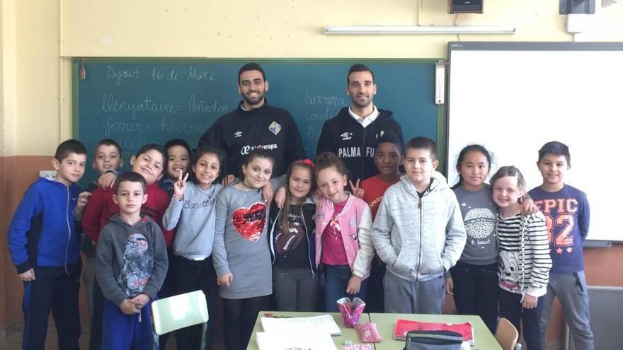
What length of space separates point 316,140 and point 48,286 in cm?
191

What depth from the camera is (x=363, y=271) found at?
2.64 m

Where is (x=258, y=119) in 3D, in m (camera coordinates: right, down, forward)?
(-0.34, -0.36, 3.16)

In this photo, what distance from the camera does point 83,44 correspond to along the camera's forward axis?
3.51 metres

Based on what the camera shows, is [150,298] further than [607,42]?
No

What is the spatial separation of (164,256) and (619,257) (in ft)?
9.74

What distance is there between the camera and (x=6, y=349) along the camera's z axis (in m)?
3.45

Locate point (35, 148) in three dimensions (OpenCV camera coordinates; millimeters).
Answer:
(-1997, -195, 3564)

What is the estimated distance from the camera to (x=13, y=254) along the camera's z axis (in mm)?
2775

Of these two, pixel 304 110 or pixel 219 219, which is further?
pixel 304 110

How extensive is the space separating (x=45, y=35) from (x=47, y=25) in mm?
76

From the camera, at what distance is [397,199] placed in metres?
2.60

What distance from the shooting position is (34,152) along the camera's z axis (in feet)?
11.7

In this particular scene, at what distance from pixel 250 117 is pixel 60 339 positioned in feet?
5.86

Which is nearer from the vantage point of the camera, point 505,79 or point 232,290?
point 232,290

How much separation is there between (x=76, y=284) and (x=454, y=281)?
88.7 inches

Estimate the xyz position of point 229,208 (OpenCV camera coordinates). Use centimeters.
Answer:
(-45, 18, 270)

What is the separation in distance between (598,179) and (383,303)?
5.64 ft

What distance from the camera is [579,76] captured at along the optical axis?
330cm

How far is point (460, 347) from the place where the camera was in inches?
64.9

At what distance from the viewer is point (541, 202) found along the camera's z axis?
9.18 feet
